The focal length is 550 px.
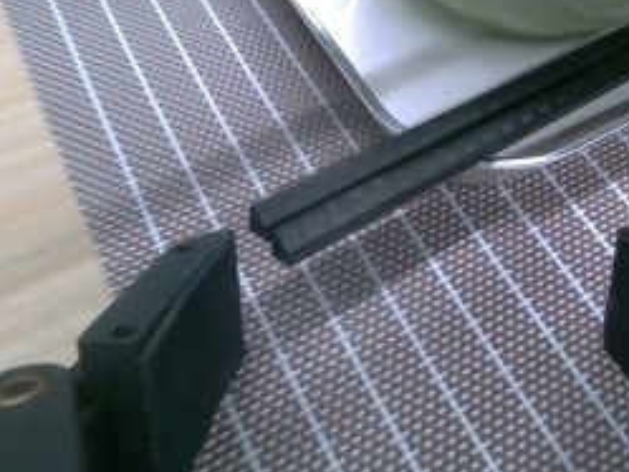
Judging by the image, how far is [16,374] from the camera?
6.9cm

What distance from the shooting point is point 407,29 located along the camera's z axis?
15.4 cm

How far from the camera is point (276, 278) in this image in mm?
120

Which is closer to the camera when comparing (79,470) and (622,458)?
(79,470)

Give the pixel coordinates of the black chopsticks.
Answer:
(544, 104)

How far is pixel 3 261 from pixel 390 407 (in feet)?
0.290

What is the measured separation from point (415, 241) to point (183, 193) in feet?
0.181

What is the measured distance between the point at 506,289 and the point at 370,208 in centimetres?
3.9

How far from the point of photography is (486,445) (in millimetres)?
102

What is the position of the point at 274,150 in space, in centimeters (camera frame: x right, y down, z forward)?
(-0.9, -2.1, 13.6)

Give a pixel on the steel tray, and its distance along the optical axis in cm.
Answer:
(392, 56), 14.9 cm

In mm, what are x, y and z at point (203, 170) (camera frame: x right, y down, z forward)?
(-26, -16, 134)

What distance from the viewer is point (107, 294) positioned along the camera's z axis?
121 mm

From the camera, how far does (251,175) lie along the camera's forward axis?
0.133m

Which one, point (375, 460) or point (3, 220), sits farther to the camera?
point (3, 220)

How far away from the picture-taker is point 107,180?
134 mm

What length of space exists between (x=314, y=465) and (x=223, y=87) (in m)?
0.096

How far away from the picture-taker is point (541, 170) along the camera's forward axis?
0.428 ft

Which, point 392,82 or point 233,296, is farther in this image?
point 392,82
